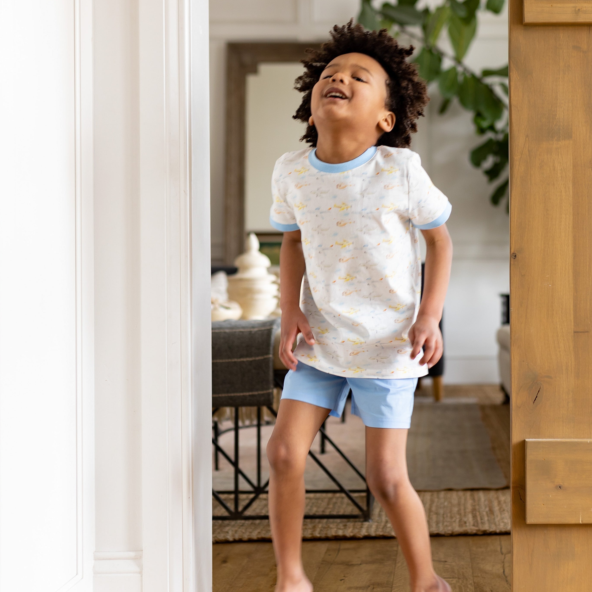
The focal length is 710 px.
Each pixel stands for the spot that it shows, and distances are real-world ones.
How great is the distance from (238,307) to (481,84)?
306 centimetres

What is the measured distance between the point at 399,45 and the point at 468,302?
12.8 ft

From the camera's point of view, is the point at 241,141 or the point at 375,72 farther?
the point at 241,141

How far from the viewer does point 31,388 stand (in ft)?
3.43

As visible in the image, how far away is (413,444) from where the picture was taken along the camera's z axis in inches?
120

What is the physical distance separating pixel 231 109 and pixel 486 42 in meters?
1.86

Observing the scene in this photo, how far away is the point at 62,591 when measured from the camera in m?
1.12

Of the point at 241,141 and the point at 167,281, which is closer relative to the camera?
the point at 167,281

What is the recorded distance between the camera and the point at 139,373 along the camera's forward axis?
1240mm

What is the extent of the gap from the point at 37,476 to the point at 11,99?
21.2 inches

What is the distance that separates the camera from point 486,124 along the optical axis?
15.4 ft

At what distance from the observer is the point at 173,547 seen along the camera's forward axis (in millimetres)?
1212

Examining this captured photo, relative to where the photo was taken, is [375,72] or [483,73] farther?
[483,73]

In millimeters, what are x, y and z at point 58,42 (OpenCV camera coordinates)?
(-376, -400, 1160)

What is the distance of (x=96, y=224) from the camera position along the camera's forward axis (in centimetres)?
126

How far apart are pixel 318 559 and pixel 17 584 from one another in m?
0.88

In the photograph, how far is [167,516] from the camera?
1216mm

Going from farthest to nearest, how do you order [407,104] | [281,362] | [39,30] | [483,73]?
[483,73], [281,362], [407,104], [39,30]

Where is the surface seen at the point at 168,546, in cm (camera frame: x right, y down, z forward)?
(-22, 43, 121)

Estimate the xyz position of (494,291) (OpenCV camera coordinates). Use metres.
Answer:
(1.42, -0.03, 5.03)

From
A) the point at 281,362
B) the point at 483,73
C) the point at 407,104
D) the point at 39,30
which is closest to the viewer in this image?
the point at 39,30

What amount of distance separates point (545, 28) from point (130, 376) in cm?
92

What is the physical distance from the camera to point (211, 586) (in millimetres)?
1333
